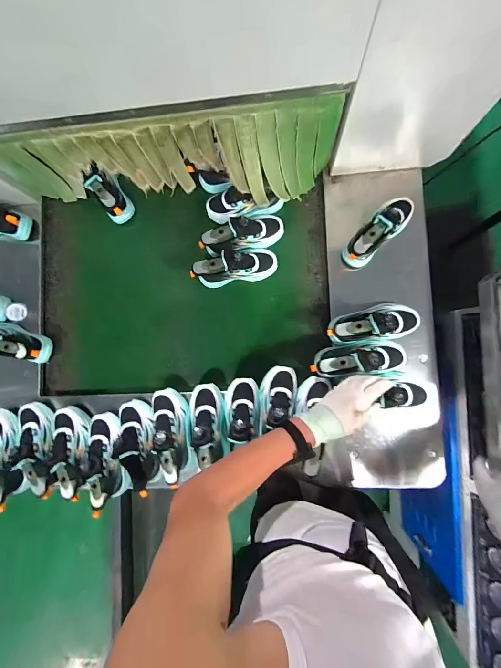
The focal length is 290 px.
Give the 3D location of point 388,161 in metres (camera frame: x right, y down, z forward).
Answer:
(0.342, -0.428, 0.719)

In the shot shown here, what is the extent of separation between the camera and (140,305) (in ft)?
3.261

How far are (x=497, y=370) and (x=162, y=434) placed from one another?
2.275 feet

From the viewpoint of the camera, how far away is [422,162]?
0.713 meters

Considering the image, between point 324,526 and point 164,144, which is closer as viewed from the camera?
point 324,526

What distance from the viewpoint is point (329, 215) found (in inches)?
29.30

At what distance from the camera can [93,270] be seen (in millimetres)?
887

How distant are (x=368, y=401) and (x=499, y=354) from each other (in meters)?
0.288

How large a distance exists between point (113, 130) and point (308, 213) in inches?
18.69

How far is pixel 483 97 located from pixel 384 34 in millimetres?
264

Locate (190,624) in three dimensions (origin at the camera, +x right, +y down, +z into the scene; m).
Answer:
(-0.047, 0.227, 0.227)

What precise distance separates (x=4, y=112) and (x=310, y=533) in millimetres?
1104

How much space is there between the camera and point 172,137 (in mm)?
616

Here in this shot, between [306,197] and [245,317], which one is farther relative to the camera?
[245,317]

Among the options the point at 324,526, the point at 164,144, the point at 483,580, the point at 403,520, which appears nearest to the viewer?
the point at 324,526

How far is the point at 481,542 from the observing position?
27.73 inches

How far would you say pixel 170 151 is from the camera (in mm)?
645

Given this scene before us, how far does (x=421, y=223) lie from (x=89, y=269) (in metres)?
0.917

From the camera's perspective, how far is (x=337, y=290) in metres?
0.757

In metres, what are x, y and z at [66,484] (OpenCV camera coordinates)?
(-0.414, 0.339, 0.655)

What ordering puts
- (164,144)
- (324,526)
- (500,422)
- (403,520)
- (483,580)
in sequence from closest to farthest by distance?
(324,526)
(500,422)
(164,144)
(483,580)
(403,520)

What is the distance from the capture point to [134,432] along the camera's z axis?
2.180ft
